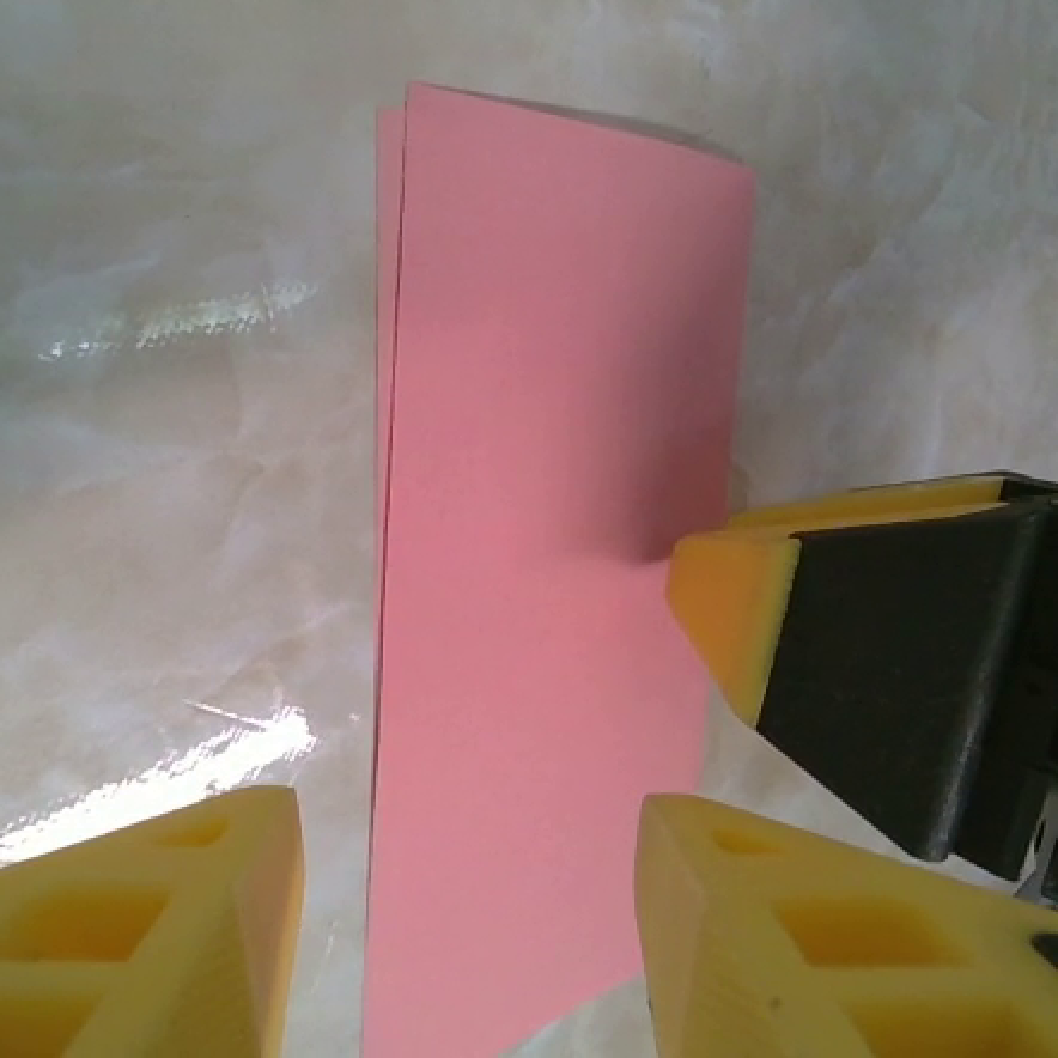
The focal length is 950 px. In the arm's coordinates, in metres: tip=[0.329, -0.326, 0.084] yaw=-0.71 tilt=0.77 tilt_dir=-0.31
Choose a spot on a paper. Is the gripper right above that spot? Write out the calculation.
Paper: at (566, 281)
Going straight down, the gripper lands at: (171, 653)
Error right in the picture ≈ 0.082 m
Error up in the picture ≈ 0.058 m
Picture right, in the arm's axes = (cos(yaw), sin(yaw)) = (cos(-0.71), sin(-0.71)) = (0.758, -0.652)
Picture up, in the arm's axes = (-sin(yaw), cos(yaw)) = (0.652, 0.758)
Move = error right * picture right + error up * picture up = 0.082 * (0.758, -0.652) + 0.058 * (0.652, 0.758) = (0.100, -0.010) m
Target = tip + move = (0.329, -0.326) + (0.100, -0.010) = (0.429, -0.336) m
Length of the move = sqrt(0.100^2 + (-0.010)^2) = 0.100 m
Lined up (within 0.02 m)? 0.100 >= 0.02, so no
